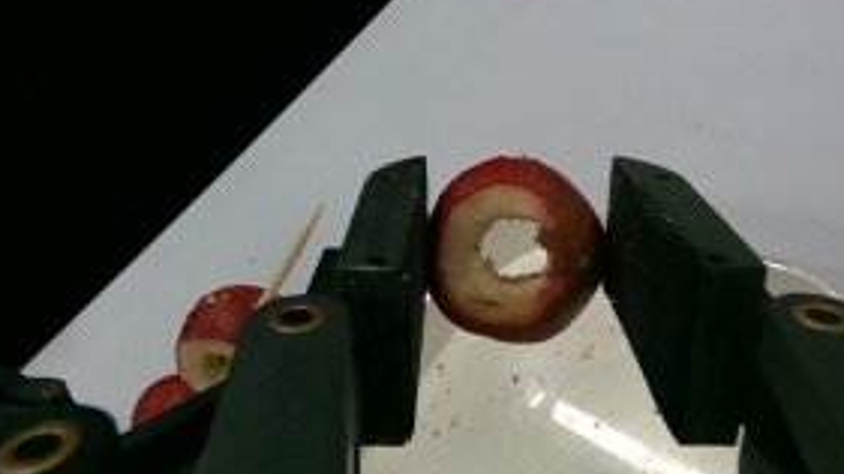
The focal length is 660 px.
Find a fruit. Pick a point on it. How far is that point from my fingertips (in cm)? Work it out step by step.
Where the fingertips would meet: at (513, 208), depth ≈ 11.2 cm
Fruit: at (518, 310), depth ≈ 8.4 cm
Ahead = object depth - fingertip depth = 8.4 - 11.2 = -2.8 cm
Right of the fingertips ≈ -0.2 cm
Down from the fingertips ≈ 1.2 cm
Total distance = √(ahead² + right² + down²) = √((-2.8)² + (-0.2)² + 1.2²) = 3.1 cm
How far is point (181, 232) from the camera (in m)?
0.504
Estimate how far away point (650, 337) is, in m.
0.085
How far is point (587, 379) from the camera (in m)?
0.211
